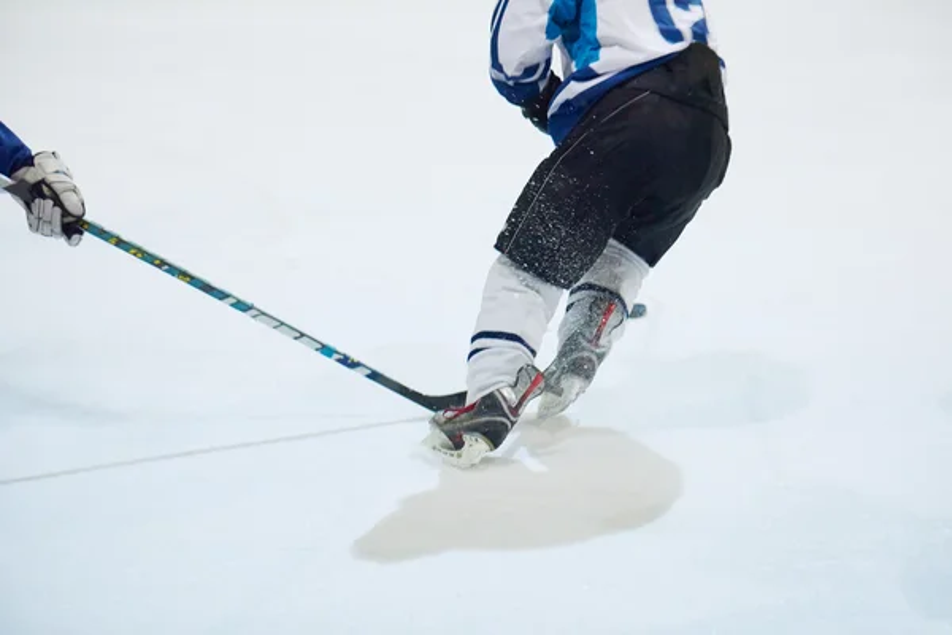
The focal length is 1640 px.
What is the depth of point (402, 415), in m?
4.456
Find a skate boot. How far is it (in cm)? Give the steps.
Pixel: (583, 346)
Edges: (548, 416), (608, 291)
Size in pixels = √((608 − 548)² + (416 − 291)²) = 139 px
Actual size ≈ 37.2 cm
Depth = focal length × actual size / size in pixels = 1640 × 37.2 / 139 = 438.9 cm
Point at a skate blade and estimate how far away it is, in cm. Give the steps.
Pixel: (460, 454)
Edges: (424, 443), (491, 451)
Size in pixels = √((491 − 424)² + (451 − 443)²) = 67 px
Actual size ≈ 16.7 cm
Depth = focal length × actual size / size in pixels = 1640 × 16.7 / 67 = 408.8 cm
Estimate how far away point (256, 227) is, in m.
5.824
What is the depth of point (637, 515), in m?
3.909
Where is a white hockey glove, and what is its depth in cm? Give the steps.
Pixel: (53, 199)
Edges: (37, 153), (73, 246)
Size in pixels = √((73 − 37)² + (246 − 153)²) = 100 px
Actual size ≈ 26.5 cm
Depth = focal length × actual size / size in pixels = 1640 × 26.5 / 100 = 434.6 cm
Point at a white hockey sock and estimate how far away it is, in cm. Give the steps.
Pixel: (508, 326)
Edges: (472, 402), (529, 273)
Size in pixels = √((529 − 472)² + (402 − 273)²) = 141 px
Actual size ≈ 34.6 cm
Depth = focal length × actual size / size in pixels = 1640 × 34.6 / 141 = 402.4 cm
